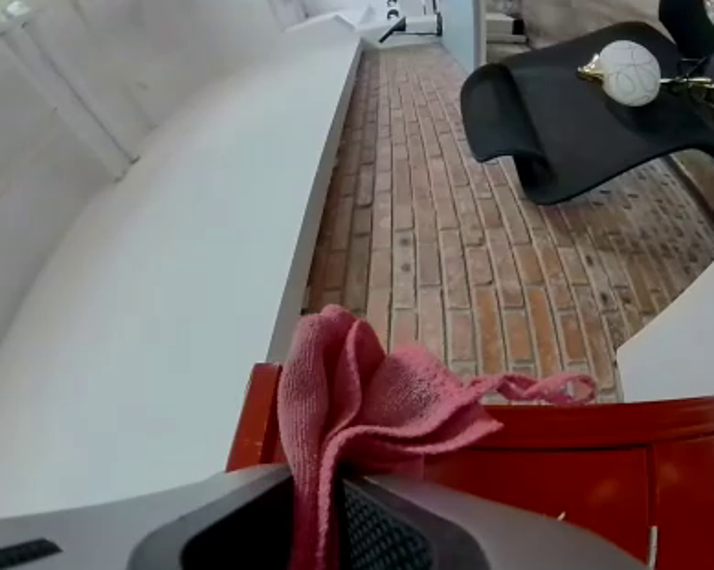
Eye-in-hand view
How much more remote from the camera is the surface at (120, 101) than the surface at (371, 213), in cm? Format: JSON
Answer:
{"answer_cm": 71.2}
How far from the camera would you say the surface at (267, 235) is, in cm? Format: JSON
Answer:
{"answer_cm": 65.0}
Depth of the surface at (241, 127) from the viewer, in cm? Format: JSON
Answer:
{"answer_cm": 119.2}
